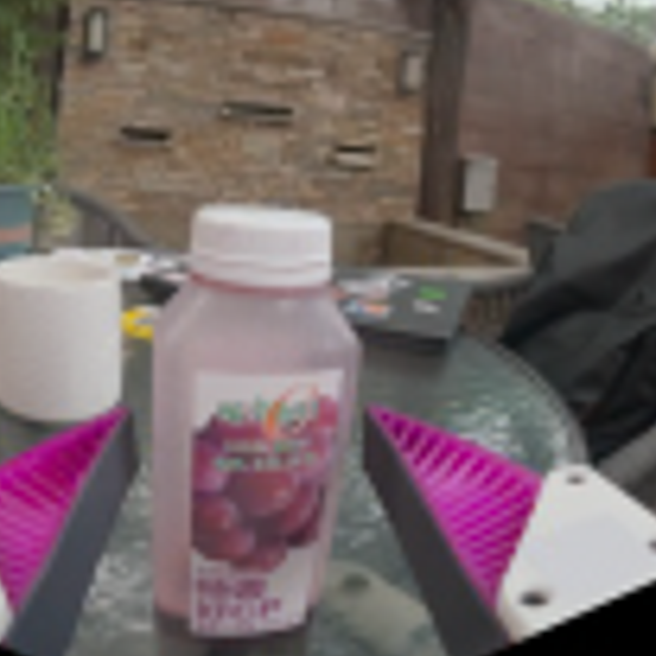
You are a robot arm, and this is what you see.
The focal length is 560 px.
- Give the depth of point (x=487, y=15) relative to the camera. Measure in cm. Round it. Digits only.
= 378
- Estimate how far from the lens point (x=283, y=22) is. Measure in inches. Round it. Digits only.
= 125
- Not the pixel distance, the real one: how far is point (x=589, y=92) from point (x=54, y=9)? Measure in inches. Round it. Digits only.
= 178
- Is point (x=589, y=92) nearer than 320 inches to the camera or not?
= Yes.
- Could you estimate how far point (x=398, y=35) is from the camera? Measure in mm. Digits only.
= 3533
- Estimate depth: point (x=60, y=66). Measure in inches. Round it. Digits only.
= 107
